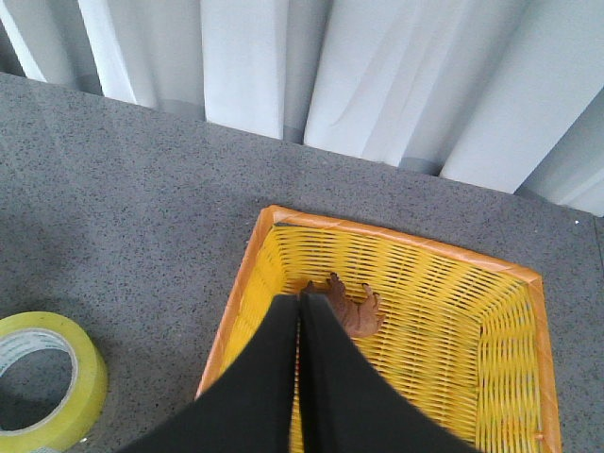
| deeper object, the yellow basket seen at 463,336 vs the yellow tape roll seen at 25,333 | the yellow basket |
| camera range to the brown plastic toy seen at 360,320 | 44.9 centimeters |
